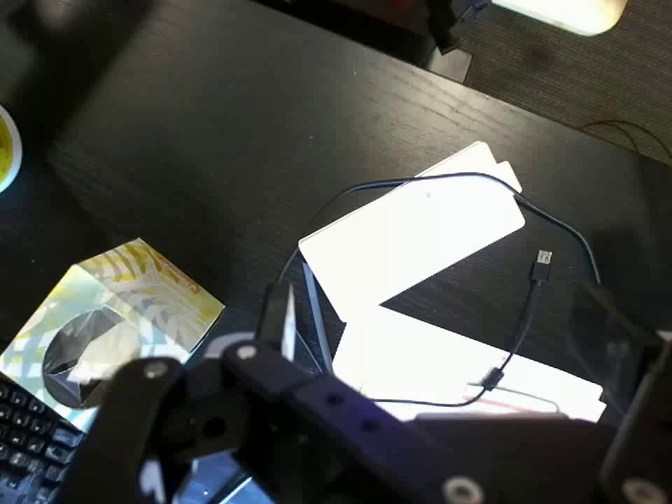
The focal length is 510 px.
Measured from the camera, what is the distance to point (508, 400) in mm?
547

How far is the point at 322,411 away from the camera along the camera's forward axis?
0.09 m

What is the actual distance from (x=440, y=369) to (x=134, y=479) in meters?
0.49

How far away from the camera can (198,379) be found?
11.3cm

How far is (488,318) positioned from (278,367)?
45.8cm

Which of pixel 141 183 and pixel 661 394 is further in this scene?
pixel 141 183

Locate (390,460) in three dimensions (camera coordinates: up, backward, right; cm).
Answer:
(-3.1, -7.6, 0.8)

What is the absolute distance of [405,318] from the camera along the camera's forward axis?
534mm

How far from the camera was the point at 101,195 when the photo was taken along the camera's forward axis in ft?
1.70

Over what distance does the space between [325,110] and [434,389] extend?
311mm

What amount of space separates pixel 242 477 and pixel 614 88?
1.32 metres

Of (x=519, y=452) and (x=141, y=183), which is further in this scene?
(x=141, y=183)

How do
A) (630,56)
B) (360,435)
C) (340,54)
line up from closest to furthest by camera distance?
(360,435)
(340,54)
(630,56)

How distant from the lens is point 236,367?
0.11 m

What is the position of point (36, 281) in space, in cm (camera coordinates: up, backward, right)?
(-3.1, -53.4, -30.9)

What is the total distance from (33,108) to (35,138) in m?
0.03

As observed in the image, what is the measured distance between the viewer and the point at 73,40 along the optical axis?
1.618 ft

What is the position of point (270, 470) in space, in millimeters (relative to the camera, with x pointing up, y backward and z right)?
(-44, -104, -13)

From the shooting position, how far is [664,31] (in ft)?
4.30

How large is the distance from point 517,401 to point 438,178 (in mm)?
254

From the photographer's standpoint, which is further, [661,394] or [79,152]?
[79,152]

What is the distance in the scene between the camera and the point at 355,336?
1.771 feet

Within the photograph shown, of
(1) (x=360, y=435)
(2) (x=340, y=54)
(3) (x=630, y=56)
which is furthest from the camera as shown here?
(3) (x=630, y=56)
